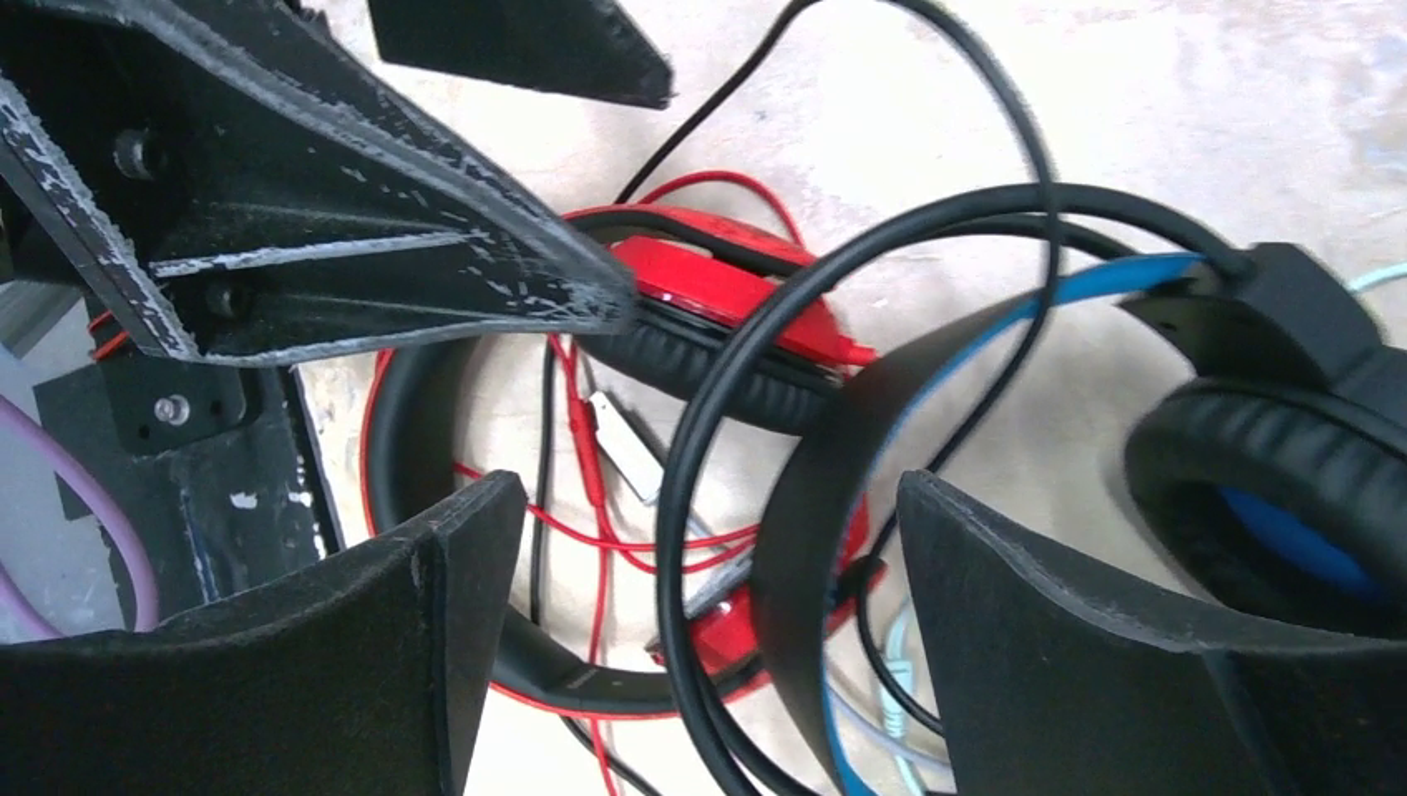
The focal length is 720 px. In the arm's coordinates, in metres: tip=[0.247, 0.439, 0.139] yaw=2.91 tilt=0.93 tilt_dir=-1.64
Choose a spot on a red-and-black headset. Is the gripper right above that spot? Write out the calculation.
Red-and-black headset: pixel (701, 289)
Where the gripper would land: (783, 455)
Gap right in the picture: about -0.011 m
Gap up in the picture: about 0.049 m
Picture right, in the arm's axes = (cos(yaw), sin(yaw)) = (cos(2.91), sin(2.91)) = (-0.973, 0.230)
Picture up, in the arm's axes = (-sin(yaw), cos(yaw)) = (-0.230, -0.973)
Move = gap right * picture right + gap up * picture up = -0.011 * (-0.973, 0.230) + 0.049 * (-0.230, -0.973) = (-0.001, -0.050) m
Target = tip + move = (0.247, 0.439) + (-0.001, -0.050) = (0.246, 0.389) m
Length of the move = sqrt((-0.001)^2 + (-0.050)^2) = 0.050 m
Lined up (within 0.02 m)? 0.050 >= 0.02, so no
